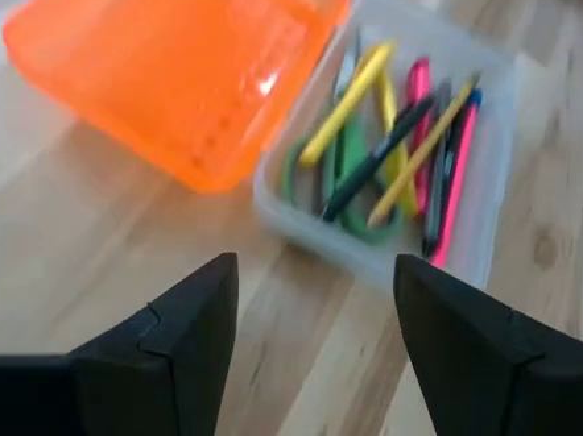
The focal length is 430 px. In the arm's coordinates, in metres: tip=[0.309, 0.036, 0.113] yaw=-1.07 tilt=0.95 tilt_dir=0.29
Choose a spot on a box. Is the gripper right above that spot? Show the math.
Box: pixel (388, 133)
Spot straight below the gripper: (236, 368)
Error right in the image ≈ 0.083 m
Error up in the image ≈ 0.141 m
Image right, in the arm's axes = (cos(yaw), sin(yaw)) = (cos(-1.07), sin(-1.07)) = (0.480, -0.877)
Image up, in the arm's axes = (-sin(yaw), cos(yaw)) = (0.877, 0.480)
Move = error right * image right + error up * image up = 0.083 * (0.480, -0.877) + 0.141 * (0.877, 0.480) = (0.163, -0.005) m
New position = tip + move = (0.309, 0.036) + (0.163, -0.005) = (0.472, 0.031) m
Distance to move = sqrt(0.163^2 + (-0.005)^2) = 0.163 m
Lined up (within 0.02 m)? 0.163 >= 0.02, so no
